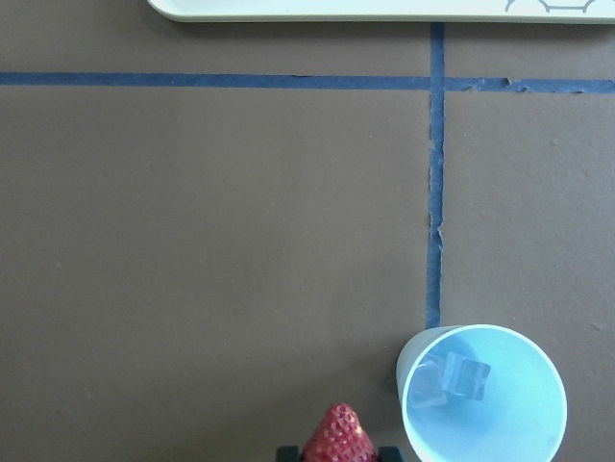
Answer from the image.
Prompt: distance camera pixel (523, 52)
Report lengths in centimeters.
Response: About 31.4 centimeters.

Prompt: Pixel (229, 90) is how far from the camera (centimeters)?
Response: The depth is 32.2 centimeters.

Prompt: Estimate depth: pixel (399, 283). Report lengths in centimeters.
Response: Approximately 30.2 centimeters.

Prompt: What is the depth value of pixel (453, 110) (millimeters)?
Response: Looks like 312 millimeters.

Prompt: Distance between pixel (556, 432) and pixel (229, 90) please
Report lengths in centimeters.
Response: I'd say 28.6 centimeters.

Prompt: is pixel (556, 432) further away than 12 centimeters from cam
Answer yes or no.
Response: yes

